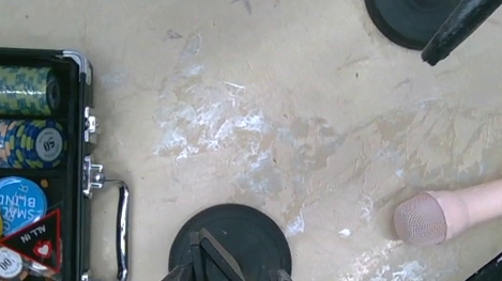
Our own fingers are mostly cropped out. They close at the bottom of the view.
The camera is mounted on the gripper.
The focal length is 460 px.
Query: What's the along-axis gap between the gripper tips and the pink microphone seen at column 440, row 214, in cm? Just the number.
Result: 16.8
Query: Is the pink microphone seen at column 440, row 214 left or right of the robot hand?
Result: right
